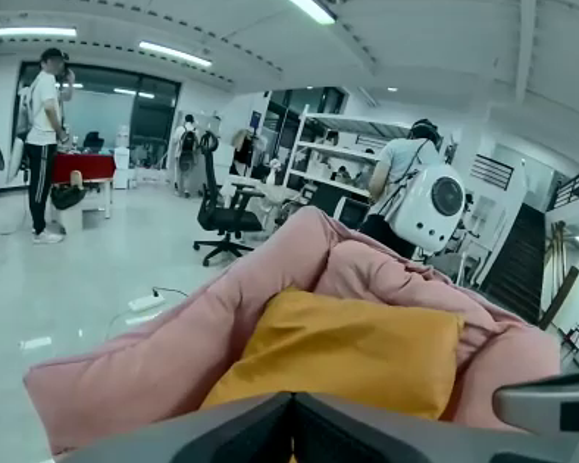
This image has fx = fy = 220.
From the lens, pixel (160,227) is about 2.50 m away.
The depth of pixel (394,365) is 0.24 m.
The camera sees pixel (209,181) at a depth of 1.86 m.
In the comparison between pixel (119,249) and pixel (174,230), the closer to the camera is pixel (119,249).
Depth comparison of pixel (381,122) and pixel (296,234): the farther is pixel (381,122).
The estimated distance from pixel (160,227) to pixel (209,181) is 1.13 m.
